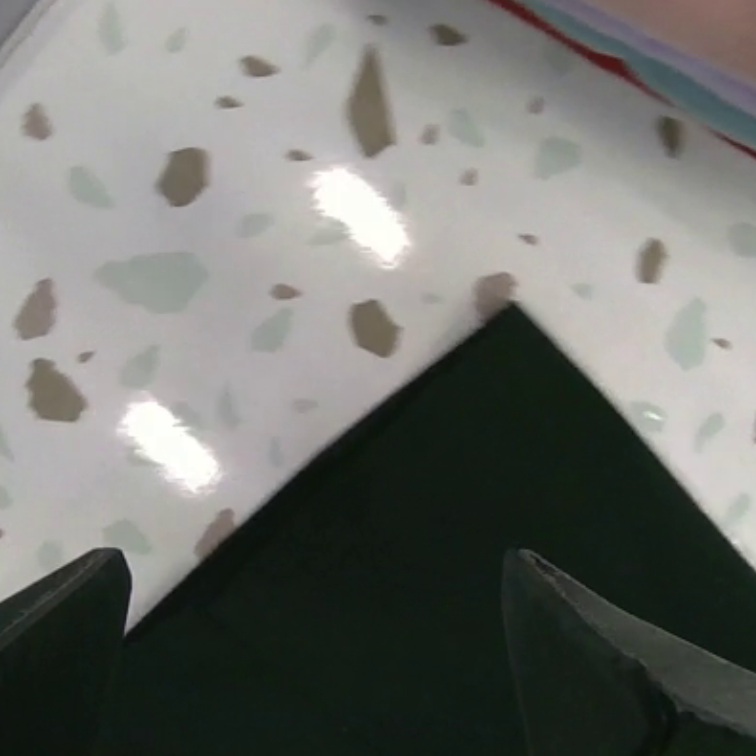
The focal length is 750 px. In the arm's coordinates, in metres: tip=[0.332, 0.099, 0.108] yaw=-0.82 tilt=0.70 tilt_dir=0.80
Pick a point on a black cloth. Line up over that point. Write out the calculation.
Black cloth: pixel (312, 733)
Where the gripper would land: (336, 476)
Error right in the image ≈ -0.008 m
Error up in the image ≈ -0.089 m
Image right, in the arm's axes = (cos(yaw), sin(yaw)) = (cos(-0.82), sin(-0.82)) = (0.682, -0.731)
Image up, in the arm's axes = (-sin(yaw), cos(yaw)) = (0.731, 0.682)
Move = error right × image right + error up × image up = -0.008 × (0.682, -0.731) + (-0.089) × (0.731, 0.682) = (-0.071, -0.055) m
Target = tip + move = (0.332, 0.099) + (-0.071, -0.055) = (0.261, 0.044) m
Distance to move = √((-0.071)² + (-0.055)²) = 0.090 m
Already lined up (within 0.02 m)? 0.090 ≥ 0.02, so no
